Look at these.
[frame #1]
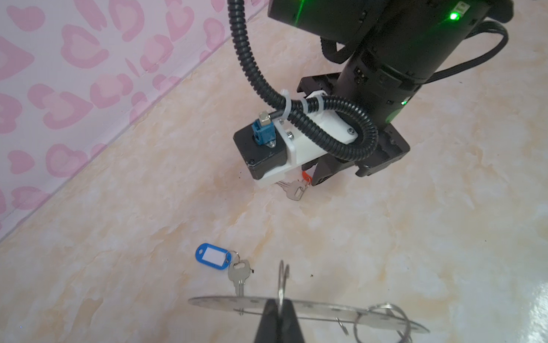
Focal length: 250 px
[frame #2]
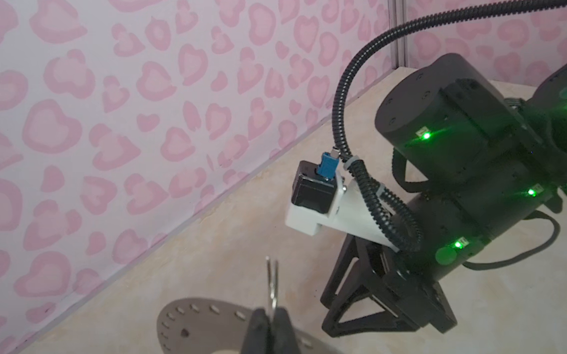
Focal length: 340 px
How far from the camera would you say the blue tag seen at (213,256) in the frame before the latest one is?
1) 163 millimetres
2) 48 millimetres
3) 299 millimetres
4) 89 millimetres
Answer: 3
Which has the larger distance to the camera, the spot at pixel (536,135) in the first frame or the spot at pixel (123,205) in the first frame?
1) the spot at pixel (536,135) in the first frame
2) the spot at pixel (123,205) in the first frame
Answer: 2
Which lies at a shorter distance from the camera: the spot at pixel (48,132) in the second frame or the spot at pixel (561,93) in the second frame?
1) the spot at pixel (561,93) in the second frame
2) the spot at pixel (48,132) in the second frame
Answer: 1
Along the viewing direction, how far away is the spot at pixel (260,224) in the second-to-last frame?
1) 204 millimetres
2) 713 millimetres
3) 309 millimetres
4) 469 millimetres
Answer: 3
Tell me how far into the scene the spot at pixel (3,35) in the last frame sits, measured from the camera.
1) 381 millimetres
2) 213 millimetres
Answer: 1
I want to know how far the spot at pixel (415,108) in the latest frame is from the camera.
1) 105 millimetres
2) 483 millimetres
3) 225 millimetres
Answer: 3
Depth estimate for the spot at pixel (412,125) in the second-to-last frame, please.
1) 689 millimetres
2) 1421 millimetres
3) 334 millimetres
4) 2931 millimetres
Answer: 3
